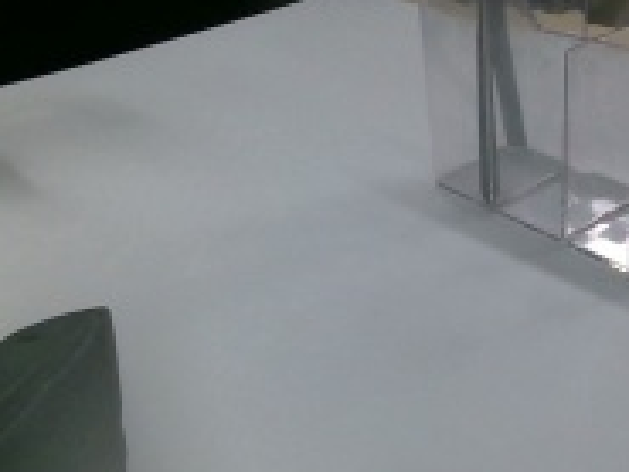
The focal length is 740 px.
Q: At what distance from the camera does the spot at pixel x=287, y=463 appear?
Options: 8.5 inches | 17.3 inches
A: 8.5 inches
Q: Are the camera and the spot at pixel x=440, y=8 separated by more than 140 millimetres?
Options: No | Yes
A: Yes
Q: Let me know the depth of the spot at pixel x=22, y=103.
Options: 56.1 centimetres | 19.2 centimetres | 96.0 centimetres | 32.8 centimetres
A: 56.1 centimetres
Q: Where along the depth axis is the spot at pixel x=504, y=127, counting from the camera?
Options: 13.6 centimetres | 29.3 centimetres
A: 29.3 centimetres
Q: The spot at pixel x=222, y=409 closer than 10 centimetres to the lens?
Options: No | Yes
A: No
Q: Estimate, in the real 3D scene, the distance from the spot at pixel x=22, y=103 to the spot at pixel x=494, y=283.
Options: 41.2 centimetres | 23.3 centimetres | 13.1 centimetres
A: 41.2 centimetres
